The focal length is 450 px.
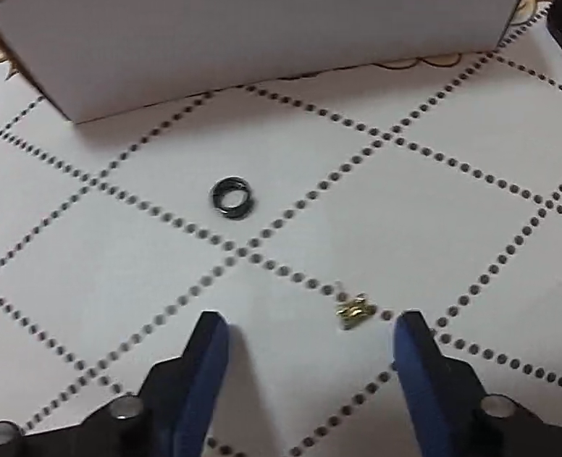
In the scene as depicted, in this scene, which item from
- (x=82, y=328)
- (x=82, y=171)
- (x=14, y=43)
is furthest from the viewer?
(x=82, y=171)

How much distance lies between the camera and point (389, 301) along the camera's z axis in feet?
0.432

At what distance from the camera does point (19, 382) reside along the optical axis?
13.1 cm

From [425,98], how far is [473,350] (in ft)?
0.303

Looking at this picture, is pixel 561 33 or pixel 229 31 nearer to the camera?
pixel 229 31

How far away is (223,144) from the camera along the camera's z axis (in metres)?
0.155

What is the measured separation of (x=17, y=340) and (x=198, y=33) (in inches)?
4.87

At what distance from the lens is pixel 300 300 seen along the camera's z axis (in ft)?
0.440

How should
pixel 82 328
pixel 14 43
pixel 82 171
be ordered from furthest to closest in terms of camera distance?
pixel 82 171, pixel 82 328, pixel 14 43

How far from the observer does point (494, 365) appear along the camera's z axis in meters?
0.121

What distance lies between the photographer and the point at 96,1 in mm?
109

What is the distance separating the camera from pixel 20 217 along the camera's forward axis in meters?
0.153

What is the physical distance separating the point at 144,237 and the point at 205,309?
33 mm

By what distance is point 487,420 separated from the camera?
0.234 ft

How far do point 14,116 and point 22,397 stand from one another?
4.72 inches

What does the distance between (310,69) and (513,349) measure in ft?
0.403

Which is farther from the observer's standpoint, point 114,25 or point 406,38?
point 406,38

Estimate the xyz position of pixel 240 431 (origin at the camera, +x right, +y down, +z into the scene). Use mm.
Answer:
(-13, 60, 122)

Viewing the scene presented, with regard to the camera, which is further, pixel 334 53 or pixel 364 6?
pixel 334 53

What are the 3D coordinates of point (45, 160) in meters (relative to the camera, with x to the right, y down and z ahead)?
(-0.095, -0.026, 0.160)

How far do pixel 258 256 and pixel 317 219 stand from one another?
0.022m

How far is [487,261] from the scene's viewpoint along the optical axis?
133 mm

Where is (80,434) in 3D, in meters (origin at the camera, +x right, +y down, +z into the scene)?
(-0.037, 0.038, 0.070)
